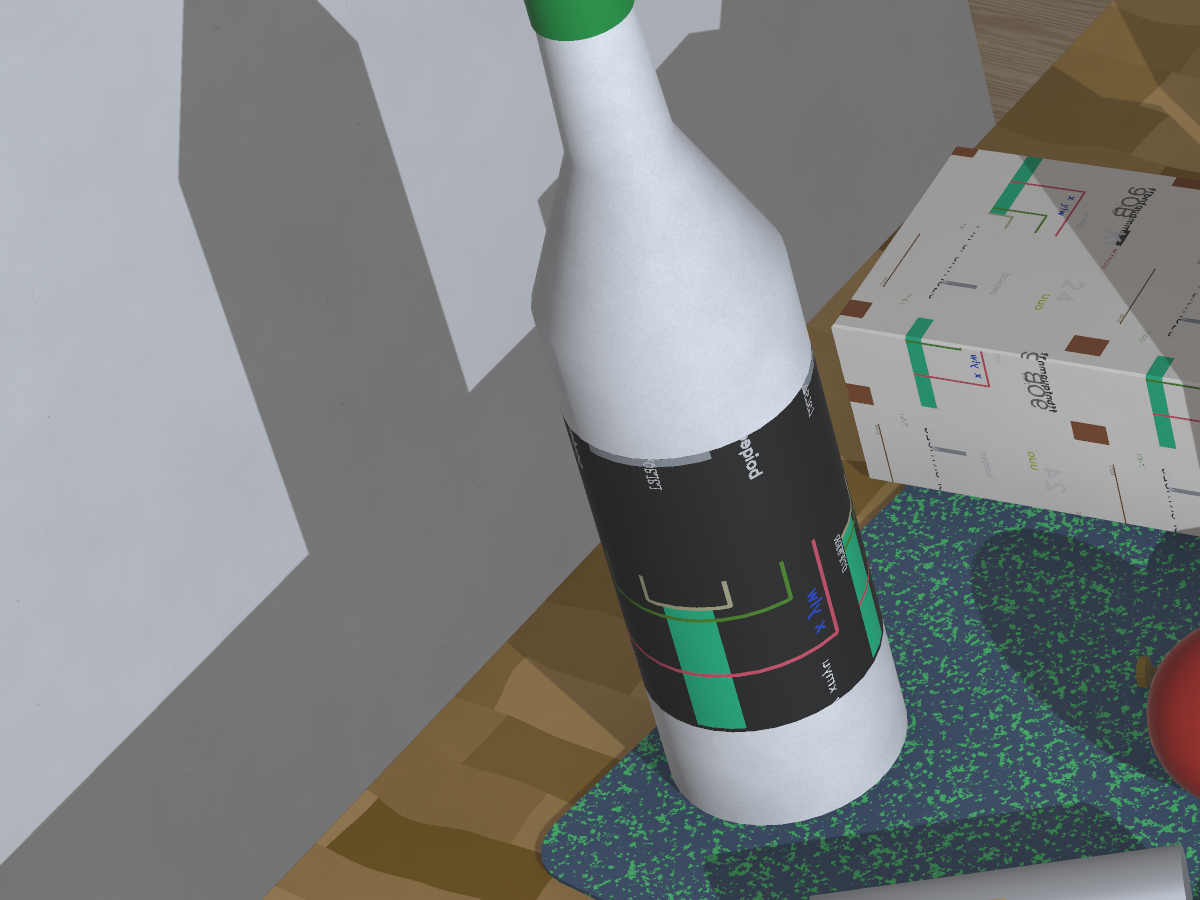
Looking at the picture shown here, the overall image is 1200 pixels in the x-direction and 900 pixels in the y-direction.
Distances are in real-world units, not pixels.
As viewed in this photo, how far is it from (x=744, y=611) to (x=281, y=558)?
1.092ft

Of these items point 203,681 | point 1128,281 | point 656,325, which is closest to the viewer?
point 656,325

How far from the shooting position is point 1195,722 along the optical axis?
5.059 ft

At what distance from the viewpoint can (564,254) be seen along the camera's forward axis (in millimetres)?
1502

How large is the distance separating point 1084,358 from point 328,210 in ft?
1.01

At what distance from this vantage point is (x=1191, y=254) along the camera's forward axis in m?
1.67

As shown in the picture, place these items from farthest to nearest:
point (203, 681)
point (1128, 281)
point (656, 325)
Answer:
point (203, 681) → point (1128, 281) → point (656, 325)

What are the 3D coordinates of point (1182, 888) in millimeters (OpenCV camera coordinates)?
(168, 127, 1523)

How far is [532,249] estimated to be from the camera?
6.309 feet

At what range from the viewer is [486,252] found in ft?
6.24

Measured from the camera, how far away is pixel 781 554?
1.55 meters

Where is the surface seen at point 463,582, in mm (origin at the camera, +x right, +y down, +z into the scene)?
(-50, 49, 1941)

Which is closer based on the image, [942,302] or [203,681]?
[942,302]

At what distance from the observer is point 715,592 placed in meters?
1.55

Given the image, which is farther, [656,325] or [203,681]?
[203,681]

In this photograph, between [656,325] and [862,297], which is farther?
[862,297]

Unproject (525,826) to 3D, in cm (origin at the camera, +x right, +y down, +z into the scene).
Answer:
(-2.3, 11.7, 164.3)

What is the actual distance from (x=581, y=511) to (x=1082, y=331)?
373 mm

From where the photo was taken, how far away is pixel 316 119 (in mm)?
1808

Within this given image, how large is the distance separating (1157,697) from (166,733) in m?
0.42

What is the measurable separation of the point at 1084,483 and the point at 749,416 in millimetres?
197

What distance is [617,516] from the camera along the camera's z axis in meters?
1.55

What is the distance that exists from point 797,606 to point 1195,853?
0.14 metres
